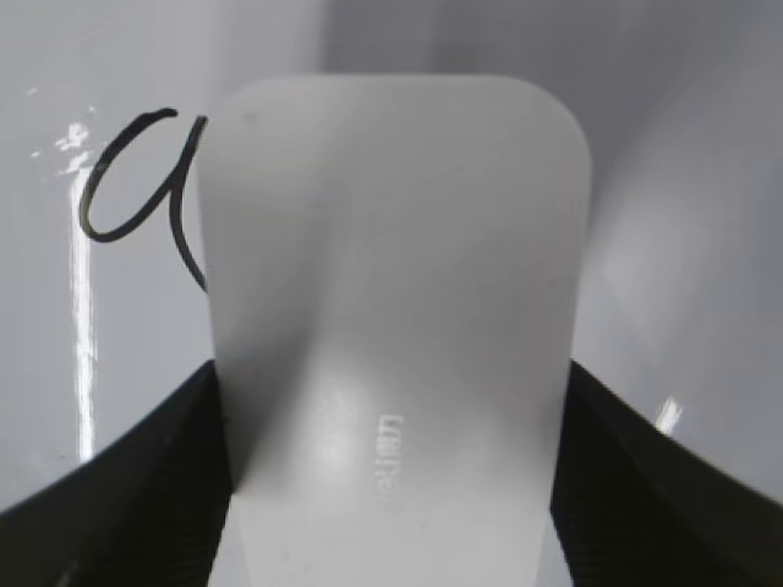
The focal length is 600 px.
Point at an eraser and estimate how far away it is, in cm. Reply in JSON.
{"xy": [392, 318], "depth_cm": 10.3}
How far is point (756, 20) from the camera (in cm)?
13.7
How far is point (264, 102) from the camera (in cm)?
9.5
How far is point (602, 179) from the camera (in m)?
0.16
